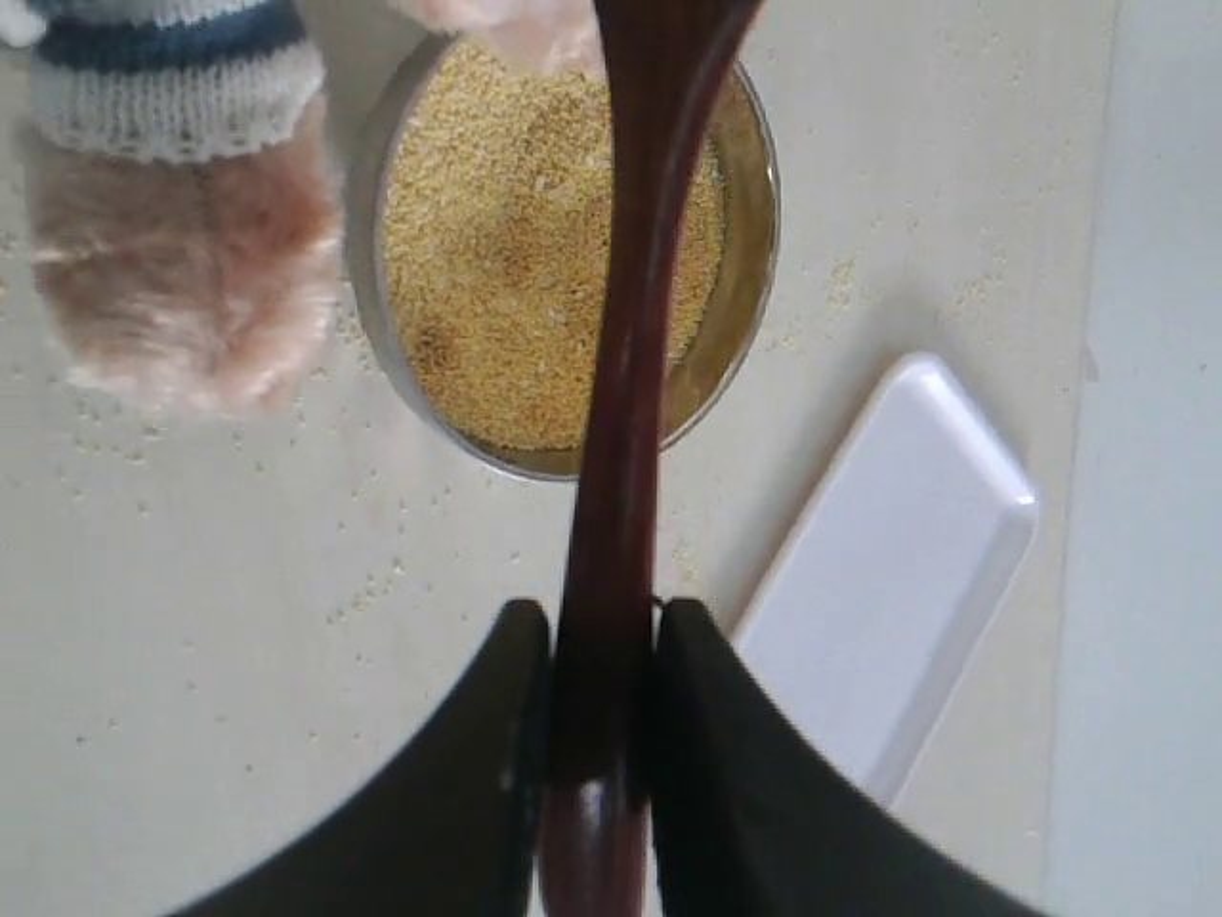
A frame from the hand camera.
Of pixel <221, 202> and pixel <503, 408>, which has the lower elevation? pixel <503, 408>
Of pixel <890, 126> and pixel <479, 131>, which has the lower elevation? pixel <890, 126>
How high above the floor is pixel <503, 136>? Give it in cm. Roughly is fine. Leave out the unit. 4
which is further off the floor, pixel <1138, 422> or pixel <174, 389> pixel <174, 389>
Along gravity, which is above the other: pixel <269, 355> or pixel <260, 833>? pixel <269, 355>
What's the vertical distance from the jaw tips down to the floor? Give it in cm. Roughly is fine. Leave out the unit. 19
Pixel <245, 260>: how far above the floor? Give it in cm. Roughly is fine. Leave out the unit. 12
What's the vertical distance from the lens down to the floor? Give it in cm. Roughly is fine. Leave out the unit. 28
